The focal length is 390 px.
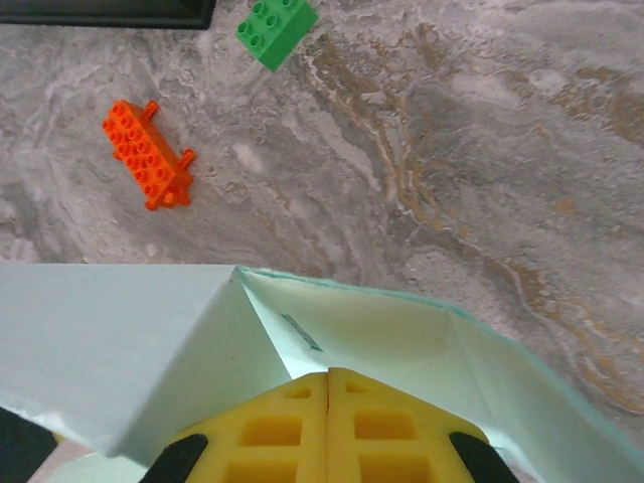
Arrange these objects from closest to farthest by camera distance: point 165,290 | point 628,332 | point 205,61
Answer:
point 165,290
point 628,332
point 205,61

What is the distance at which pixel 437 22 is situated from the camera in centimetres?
22.8

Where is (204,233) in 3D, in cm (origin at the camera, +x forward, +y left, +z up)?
(29.2, 8.8, 0.6)

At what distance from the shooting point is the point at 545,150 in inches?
7.79

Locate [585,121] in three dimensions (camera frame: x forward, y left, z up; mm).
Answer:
(191, -129, 59)

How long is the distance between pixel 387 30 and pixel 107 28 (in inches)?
11.17

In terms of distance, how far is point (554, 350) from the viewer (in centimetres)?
18.9

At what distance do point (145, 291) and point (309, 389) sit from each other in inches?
1.70

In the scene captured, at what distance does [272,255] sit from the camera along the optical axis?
26.5 cm

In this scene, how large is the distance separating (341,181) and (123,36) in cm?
26.9

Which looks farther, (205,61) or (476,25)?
(205,61)

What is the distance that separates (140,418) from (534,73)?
0.229 meters

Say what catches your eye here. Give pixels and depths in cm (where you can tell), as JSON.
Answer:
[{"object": "orange brick", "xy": [147, 155], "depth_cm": 29.4}, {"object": "paper box", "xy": [401, 327]}, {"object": "green brick", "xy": [276, 27], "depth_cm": 25.4}]

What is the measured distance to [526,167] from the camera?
0.660 ft

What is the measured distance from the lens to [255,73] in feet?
0.933

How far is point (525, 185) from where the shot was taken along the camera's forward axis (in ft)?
0.658

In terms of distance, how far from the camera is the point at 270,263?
0.265 metres

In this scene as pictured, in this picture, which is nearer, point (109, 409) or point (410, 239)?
point (109, 409)
